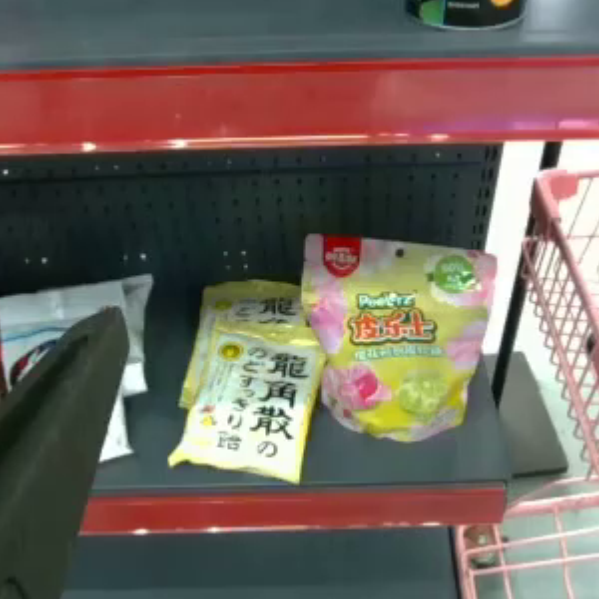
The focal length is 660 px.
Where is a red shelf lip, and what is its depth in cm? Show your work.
Location: (530, 96)
Edges: (168, 67), (170, 149)
Span in the image = sqrt((170 - 168)**2 + (149 - 67)**2) = 82 px
True span ~ 3.9 cm
Depth = focal length * true span / span in the image = 660 * 3.9 / 82 = 31.4 cm
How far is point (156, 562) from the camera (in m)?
1.028
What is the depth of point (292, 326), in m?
0.763
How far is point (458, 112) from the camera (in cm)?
33.6
